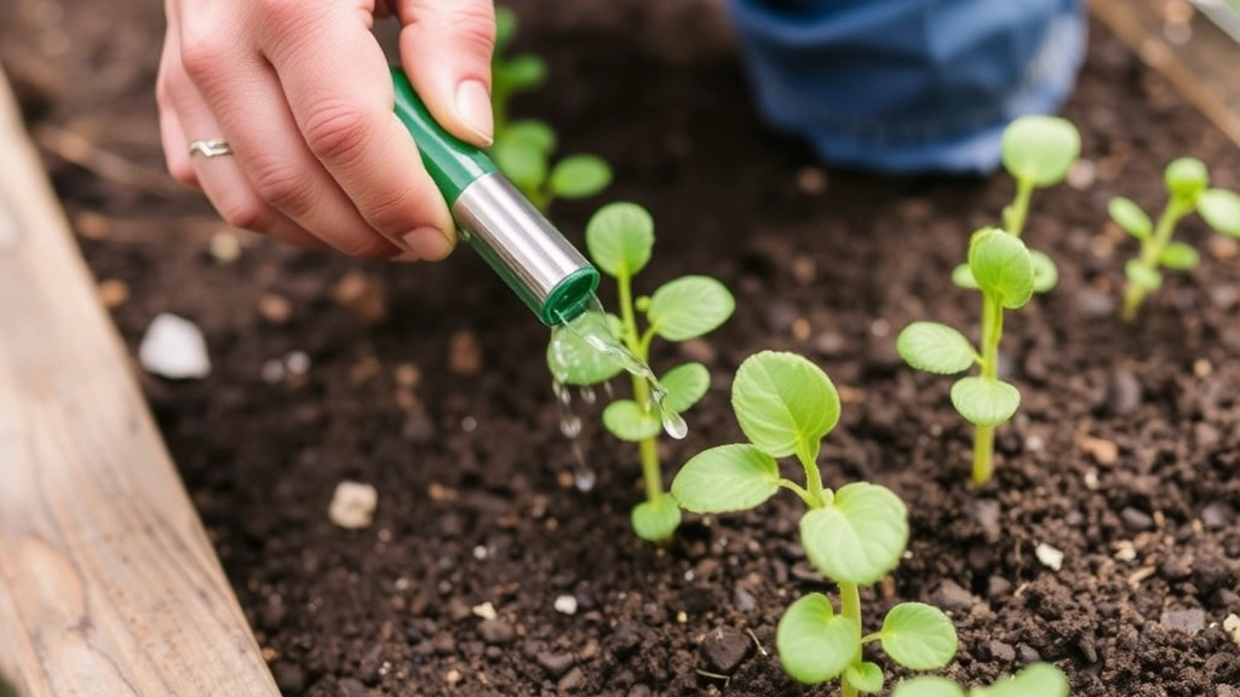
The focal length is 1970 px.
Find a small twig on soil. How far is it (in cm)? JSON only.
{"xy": [103, 161], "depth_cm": 75.8}
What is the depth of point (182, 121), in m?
0.56
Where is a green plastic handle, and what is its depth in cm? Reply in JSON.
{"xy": [440, 144], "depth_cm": 52.3}
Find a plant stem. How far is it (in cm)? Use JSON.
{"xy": [638, 389], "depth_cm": 54.4}
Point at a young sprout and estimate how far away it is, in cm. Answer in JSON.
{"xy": [661, 320], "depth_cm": 53.7}
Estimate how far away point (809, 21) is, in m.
0.70
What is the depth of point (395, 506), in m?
0.61
